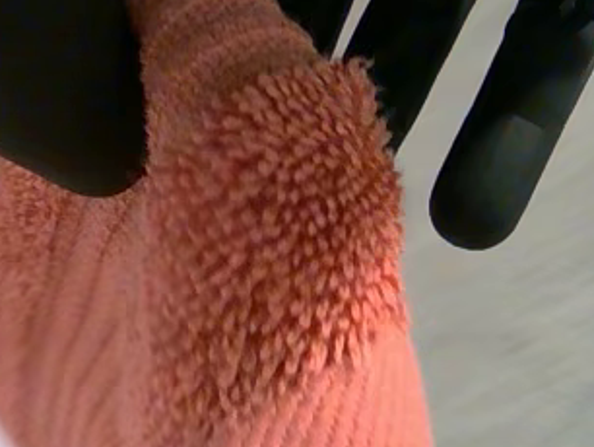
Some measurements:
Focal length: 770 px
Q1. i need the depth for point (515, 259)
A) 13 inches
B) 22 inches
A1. B

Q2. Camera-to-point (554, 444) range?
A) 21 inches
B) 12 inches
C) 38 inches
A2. A

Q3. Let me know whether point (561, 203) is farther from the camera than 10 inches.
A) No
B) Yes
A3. B

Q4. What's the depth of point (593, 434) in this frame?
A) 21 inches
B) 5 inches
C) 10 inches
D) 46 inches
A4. A

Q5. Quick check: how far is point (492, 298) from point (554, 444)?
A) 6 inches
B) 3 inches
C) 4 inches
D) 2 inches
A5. C

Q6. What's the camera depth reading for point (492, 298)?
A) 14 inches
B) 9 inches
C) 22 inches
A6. C

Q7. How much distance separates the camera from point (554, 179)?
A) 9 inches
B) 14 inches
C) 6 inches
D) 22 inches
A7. D

